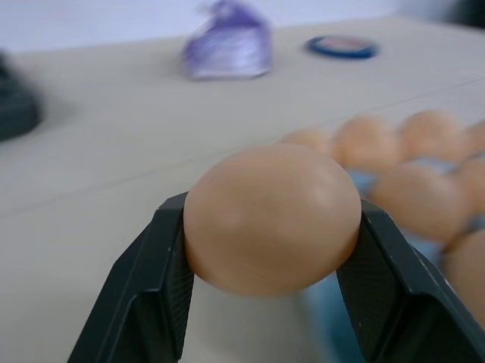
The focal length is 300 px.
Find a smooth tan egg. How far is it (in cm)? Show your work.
Pixel: (271, 215)
Opposite edges: (184, 228), (360, 211)
Apparent size = √((360 − 184)² + (228 − 211)²) = 177 px
Real size ≈ 4.3 cm
Depth = focal length × real size ÷ apparent size = 300 × 4.3 ÷ 177 = 7.3 cm
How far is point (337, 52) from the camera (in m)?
0.469
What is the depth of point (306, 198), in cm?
6.8
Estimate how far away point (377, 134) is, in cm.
17.2
